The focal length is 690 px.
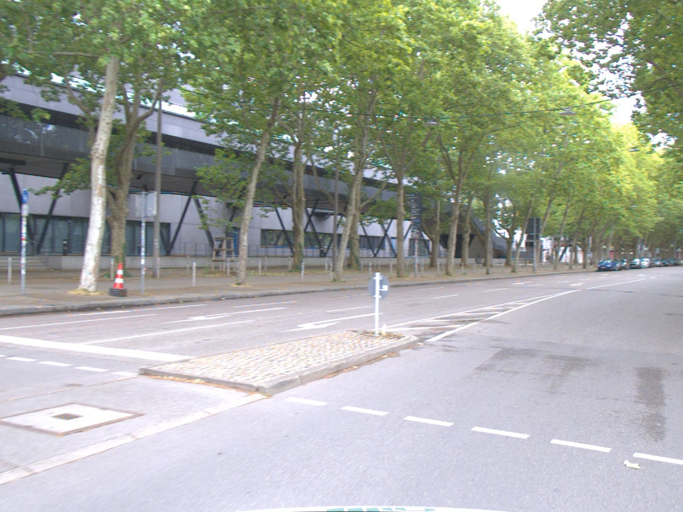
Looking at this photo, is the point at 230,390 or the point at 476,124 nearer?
the point at 230,390

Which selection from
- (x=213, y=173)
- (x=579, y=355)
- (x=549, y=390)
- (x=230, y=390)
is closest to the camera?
(x=230, y=390)

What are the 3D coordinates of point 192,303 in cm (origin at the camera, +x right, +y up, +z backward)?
(-462, -141, -2147)

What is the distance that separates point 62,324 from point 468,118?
2573cm

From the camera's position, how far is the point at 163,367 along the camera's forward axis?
26.8 feet

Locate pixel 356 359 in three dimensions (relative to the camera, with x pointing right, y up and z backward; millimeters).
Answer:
(208, -1345, -9390)

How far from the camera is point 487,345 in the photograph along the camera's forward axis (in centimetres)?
1168

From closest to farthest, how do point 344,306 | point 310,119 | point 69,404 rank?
point 69,404, point 344,306, point 310,119

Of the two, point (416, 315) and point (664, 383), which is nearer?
point (664, 383)

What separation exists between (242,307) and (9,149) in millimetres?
19624

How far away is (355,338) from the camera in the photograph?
1113cm

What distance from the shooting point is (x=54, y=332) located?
1272cm

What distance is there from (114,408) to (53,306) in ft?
42.1

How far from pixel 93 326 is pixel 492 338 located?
7895 mm

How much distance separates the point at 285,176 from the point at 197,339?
104 ft

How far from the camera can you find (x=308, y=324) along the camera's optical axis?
14.3 meters

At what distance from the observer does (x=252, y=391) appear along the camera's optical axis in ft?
23.9

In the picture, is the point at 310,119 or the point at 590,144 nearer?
the point at 310,119

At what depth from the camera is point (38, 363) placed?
353 inches

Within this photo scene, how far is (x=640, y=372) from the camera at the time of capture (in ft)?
31.2

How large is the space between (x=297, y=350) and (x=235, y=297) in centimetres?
1462

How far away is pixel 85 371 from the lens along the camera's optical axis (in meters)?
8.42

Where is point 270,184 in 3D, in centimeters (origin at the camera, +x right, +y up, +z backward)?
(-435, 421, -4255)
